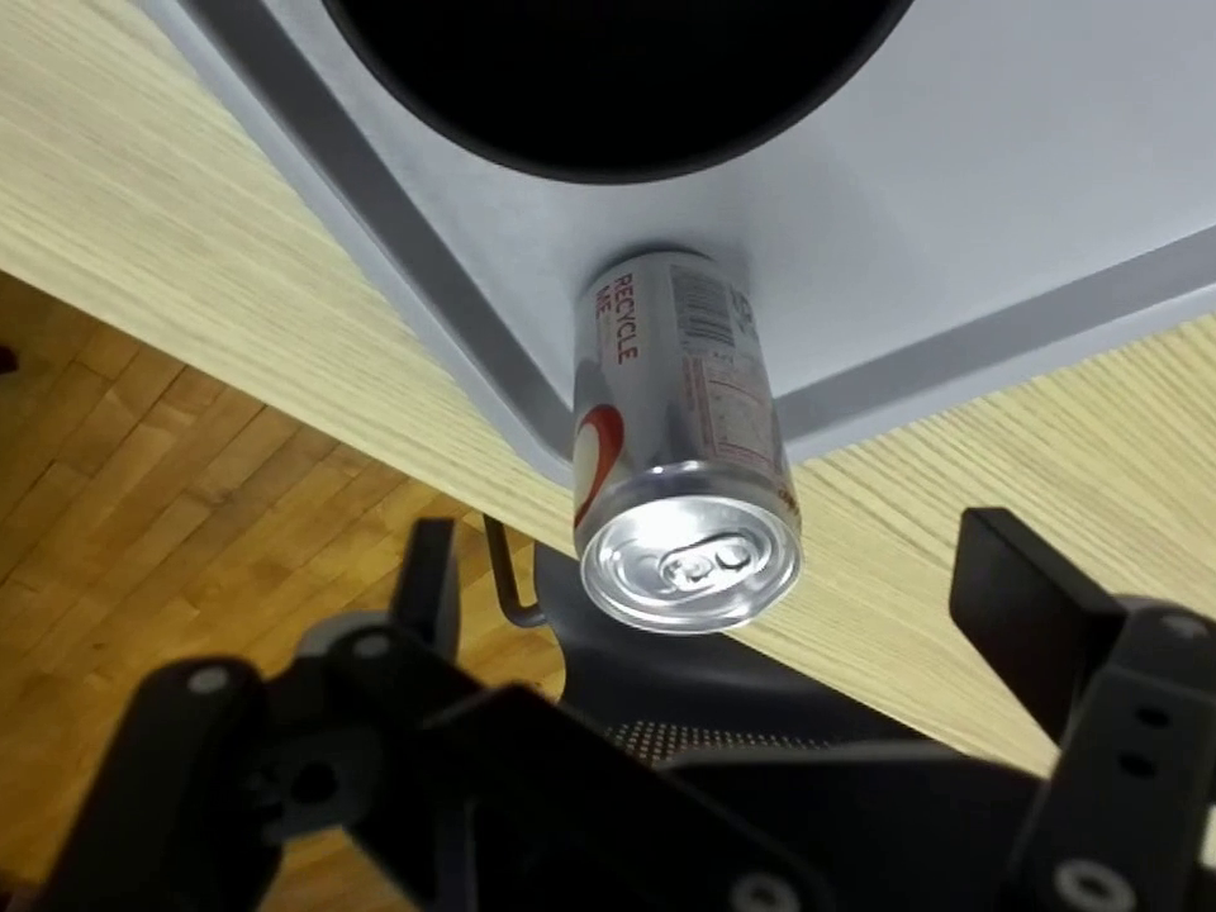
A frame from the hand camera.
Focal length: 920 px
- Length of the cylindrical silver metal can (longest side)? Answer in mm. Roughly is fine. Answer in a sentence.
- The true length of the cylindrical silver metal can, not its pixel size, is 111 millimetres.
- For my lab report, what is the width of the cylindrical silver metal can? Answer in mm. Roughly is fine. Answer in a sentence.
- The cylindrical silver metal can has a width of 53 millimetres.
